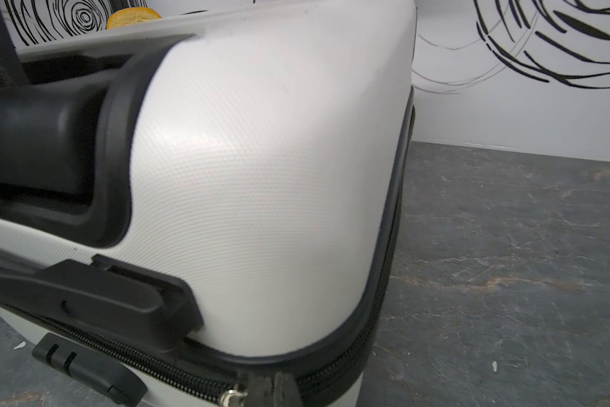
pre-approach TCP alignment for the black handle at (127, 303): left 0.045 m / up 0.024 m
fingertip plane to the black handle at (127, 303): 0.010 m
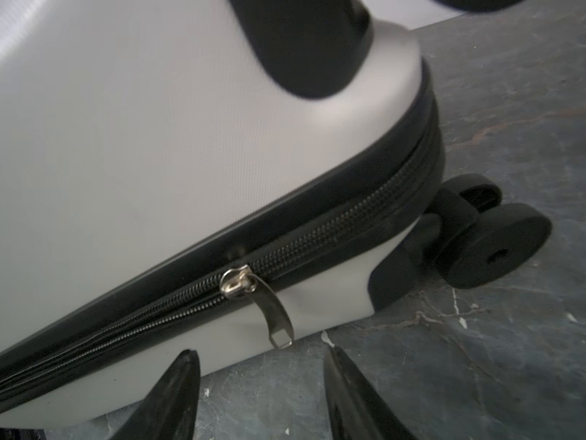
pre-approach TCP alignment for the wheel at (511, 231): right 0.128 m / up 0.026 m
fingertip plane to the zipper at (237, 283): 0.010 m
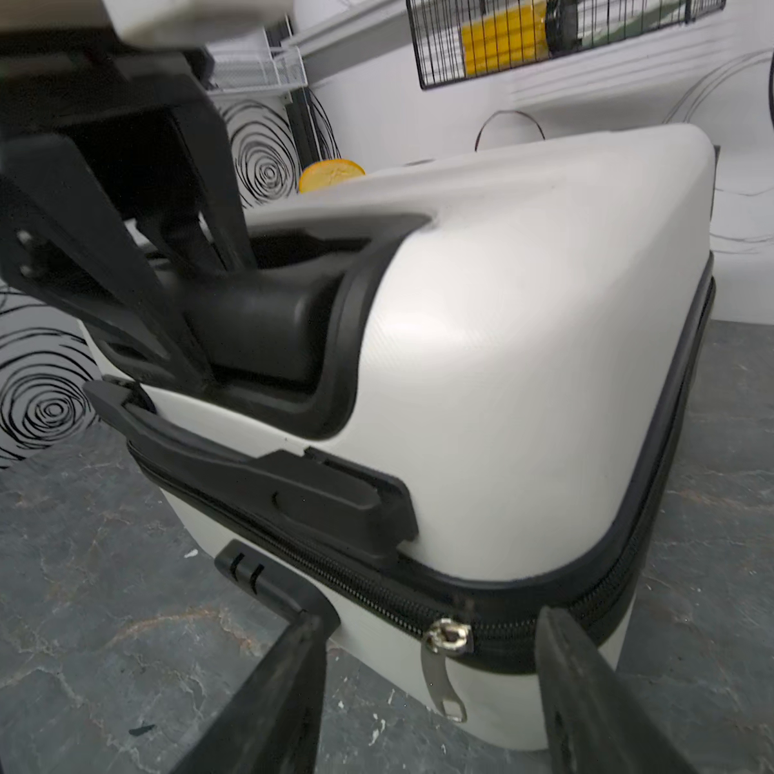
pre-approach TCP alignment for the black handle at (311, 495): left 0.038 m / up 0.001 m
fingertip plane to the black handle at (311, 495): 0.042 m
